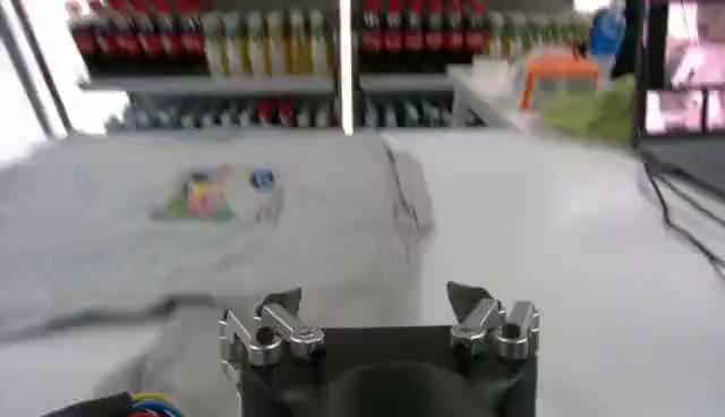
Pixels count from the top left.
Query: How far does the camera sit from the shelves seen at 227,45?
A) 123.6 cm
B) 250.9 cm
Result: A
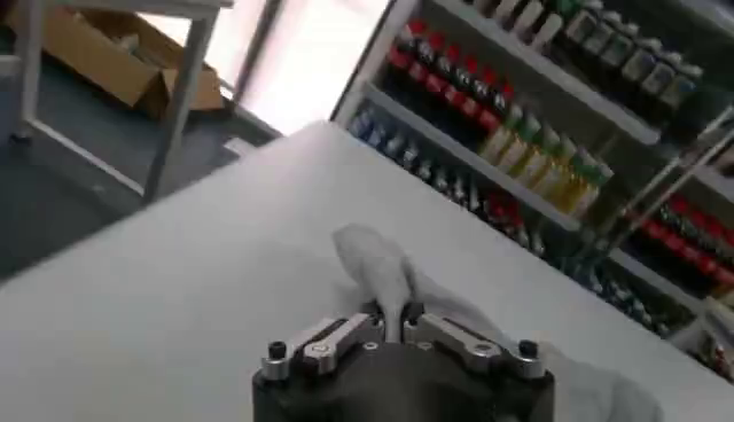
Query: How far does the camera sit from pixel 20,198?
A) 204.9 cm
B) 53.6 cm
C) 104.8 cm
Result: C
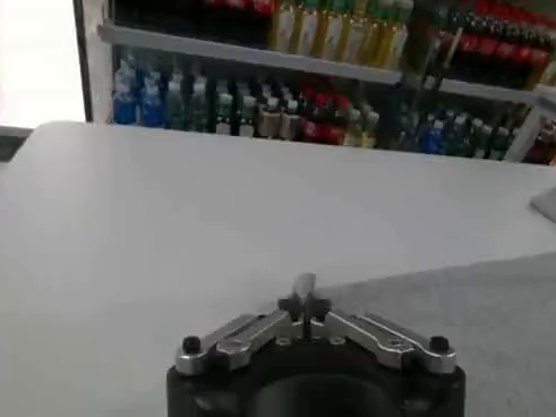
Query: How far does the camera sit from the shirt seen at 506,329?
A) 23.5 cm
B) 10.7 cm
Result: A
